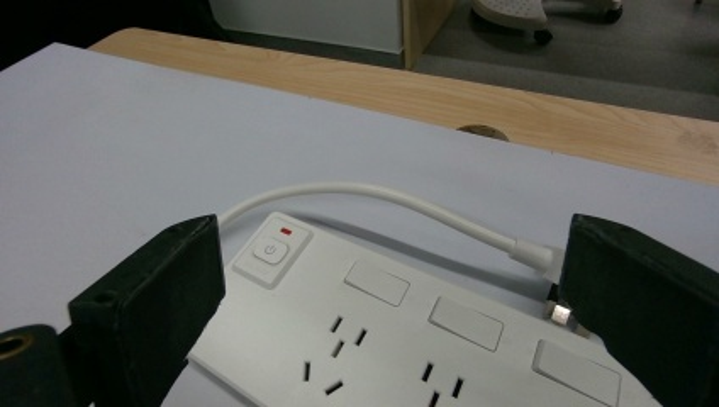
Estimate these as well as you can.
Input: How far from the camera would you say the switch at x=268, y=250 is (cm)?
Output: Approx. 19.5 cm.
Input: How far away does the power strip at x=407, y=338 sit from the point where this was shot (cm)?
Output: Approx. 15.8 cm.
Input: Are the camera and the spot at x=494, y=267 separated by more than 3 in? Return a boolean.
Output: True
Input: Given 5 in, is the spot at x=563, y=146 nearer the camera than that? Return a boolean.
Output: False
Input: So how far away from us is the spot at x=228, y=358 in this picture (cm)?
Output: Approx. 16.2 cm.
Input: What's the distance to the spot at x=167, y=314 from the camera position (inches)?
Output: Approx. 2.7 in.
